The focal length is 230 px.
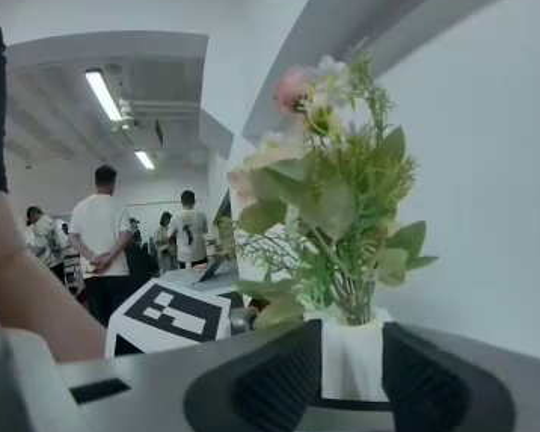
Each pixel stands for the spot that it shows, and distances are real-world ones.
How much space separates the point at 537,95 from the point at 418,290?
38.2cm

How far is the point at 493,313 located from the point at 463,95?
34.3 cm

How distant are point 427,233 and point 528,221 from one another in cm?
17.4

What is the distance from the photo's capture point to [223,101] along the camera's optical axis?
3.482ft

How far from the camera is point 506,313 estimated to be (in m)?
0.191

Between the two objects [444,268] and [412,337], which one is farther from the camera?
[444,268]

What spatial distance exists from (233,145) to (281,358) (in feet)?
3.823

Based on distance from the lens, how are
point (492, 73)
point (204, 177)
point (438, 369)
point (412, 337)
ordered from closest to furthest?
point (438, 369) < point (412, 337) < point (492, 73) < point (204, 177)

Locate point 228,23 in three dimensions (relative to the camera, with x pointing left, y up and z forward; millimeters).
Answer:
(314, 1065, 1111)

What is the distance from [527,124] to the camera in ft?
0.484

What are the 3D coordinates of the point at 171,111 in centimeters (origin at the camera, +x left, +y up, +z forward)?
(147.4, 144.2, 318.5)

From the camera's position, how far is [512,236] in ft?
0.605

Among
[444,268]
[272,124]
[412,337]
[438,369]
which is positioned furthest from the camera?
[272,124]

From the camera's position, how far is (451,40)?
0.742ft

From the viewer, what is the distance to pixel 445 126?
26.9cm

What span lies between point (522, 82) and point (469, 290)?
32.2 cm

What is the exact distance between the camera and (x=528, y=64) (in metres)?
0.126

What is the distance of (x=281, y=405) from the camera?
7.4 centimetres

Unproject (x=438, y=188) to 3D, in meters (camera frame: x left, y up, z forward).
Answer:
(-0.269, 0.046, 0.298)

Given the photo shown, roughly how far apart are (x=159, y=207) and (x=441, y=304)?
5.900m

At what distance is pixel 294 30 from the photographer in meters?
0.452

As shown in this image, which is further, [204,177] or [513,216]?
[204,177]

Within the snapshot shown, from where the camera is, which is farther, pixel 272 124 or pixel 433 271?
pixel 272 124
